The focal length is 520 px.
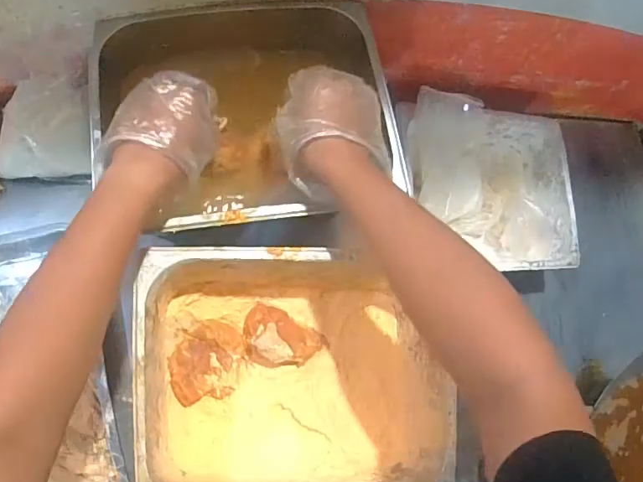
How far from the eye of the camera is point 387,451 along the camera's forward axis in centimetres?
57.9

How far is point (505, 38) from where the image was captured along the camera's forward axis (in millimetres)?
726

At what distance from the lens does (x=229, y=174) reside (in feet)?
1.863

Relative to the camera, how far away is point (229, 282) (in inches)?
22.88

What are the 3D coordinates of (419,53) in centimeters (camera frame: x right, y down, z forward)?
(15.0, -28.1, 73.2)

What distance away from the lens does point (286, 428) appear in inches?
22.75

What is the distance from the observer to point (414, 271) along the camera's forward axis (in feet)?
1.287

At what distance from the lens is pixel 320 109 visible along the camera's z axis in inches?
18.56

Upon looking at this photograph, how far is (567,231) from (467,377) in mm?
582

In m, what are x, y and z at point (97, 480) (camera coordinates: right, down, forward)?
(-0.271, 0.289, 0.538)

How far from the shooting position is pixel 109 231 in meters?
0.377

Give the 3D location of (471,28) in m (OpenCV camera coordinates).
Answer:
(0.223, -0.313, 0.692)

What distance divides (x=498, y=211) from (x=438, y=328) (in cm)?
58.5

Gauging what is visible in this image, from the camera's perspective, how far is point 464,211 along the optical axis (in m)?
0.862
